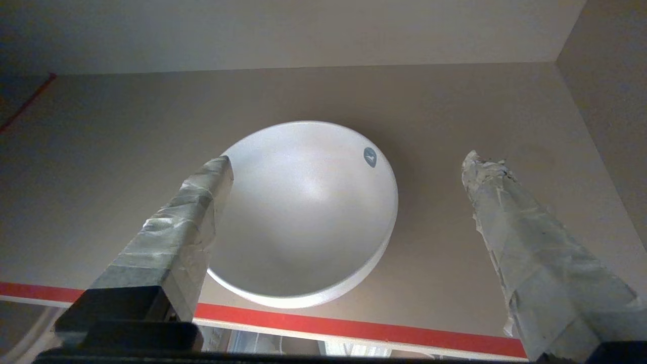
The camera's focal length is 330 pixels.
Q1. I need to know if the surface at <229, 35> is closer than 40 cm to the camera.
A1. yes

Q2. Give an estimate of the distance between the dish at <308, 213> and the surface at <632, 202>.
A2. Around 20.8 cm, point to point.

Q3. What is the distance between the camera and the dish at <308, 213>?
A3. The depth is 23.5 cm.

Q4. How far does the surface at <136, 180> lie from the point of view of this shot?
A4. Somewhere near 29.3 cm.

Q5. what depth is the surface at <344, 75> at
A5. It's 33.6 cm away.

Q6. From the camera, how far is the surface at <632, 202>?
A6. About 20.2 cm.

